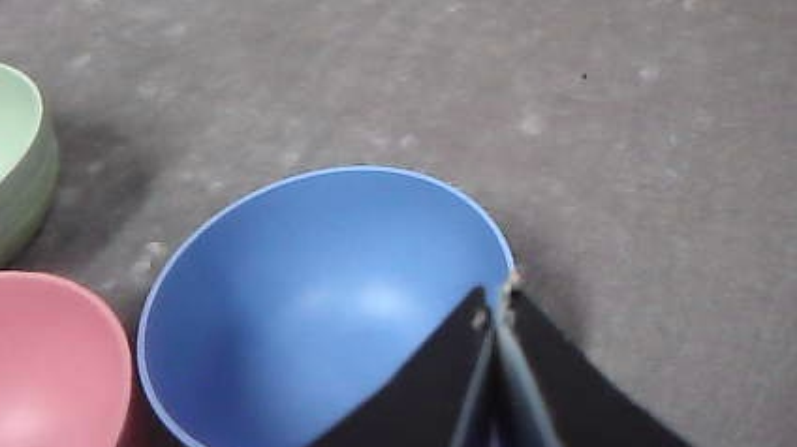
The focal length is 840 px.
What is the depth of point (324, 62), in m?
0.568
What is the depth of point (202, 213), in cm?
47.3
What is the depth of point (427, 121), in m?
0.518
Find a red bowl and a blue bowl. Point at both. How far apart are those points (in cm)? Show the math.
Red bowl: pixel (6, 376), depth ≈ 38.4 cm
Blue bowl: pixel (299, 297), depth ≈ 40.3 cm
Difference across the image ≈ 13.1 cm
Depth difference = 40.3 − 38.4 = 1.9 cm
Total distance = √(difference across the image² + depth difference²) = √(13.1² + 1.9²) = 13.2 cm
